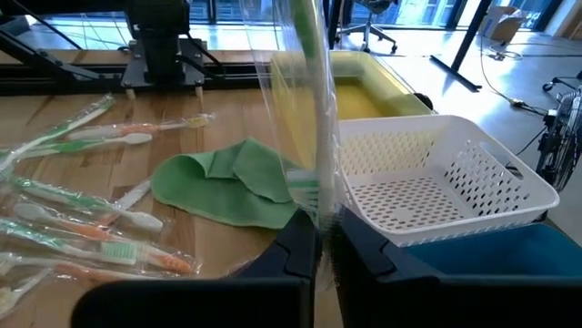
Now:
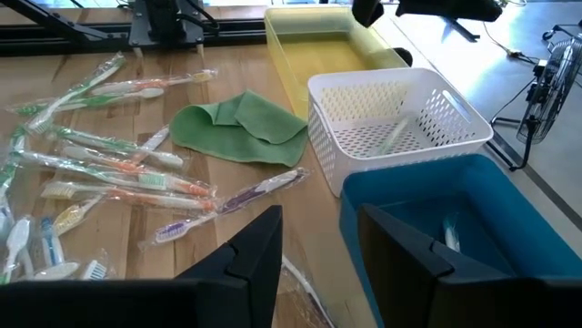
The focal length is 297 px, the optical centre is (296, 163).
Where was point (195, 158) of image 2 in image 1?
[179, 219]
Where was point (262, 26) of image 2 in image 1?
[268, 70]
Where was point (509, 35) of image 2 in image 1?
[509, 85]
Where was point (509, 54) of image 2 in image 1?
[512, 103]
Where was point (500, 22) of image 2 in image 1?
[499, 73]
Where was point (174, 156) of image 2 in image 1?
[152, 217]
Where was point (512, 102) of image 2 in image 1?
[524, 151]
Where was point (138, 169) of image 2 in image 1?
[104, 234]
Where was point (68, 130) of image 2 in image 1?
[28, 182]
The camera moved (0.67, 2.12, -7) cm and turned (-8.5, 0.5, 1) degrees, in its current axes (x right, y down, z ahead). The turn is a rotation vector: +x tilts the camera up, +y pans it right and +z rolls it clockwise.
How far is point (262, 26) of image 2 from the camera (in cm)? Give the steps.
In image 1: (268, 70)
Lens distortion: small
Corrected for the turn = (268, 70) rotated by (8.5, -0.5, -1) degrees = (261, 19)
Parallax in y = 19 - 26 = -7 px, too small to triangulate
Depth: about 59.8 cm
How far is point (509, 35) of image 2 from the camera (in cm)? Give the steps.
In image 1: (509, 85)
Lens distortion: small
Corrected for the turn = (509, 85) rotated by (8.5, -0.5, -1) degrees = (514, 32)
Parallax in x = 514 - 509 = 5 px, too small to triangulate
Depth: about 272.6 cm
